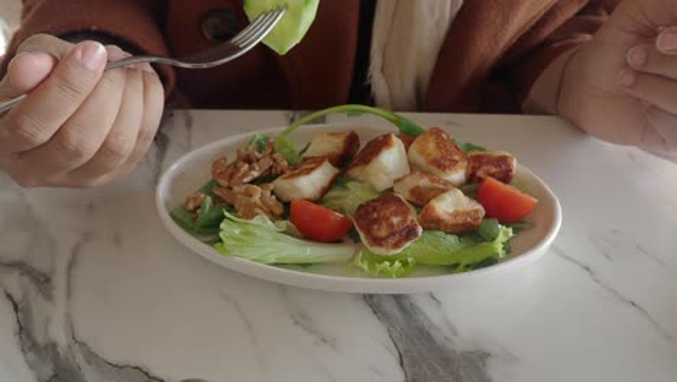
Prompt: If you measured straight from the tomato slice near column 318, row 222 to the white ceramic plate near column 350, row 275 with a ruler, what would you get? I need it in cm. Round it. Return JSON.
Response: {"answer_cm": 5}

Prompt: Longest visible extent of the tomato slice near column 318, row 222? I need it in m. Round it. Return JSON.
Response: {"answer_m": 0.04}

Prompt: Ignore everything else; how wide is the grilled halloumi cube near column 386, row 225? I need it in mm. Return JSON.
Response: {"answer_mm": 41}

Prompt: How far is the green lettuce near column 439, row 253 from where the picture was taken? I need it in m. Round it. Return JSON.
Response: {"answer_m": 0.72}

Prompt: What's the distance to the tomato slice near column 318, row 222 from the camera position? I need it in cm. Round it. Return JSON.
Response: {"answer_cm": 73}

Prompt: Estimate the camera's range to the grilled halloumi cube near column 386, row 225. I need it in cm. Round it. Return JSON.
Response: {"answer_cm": 71}

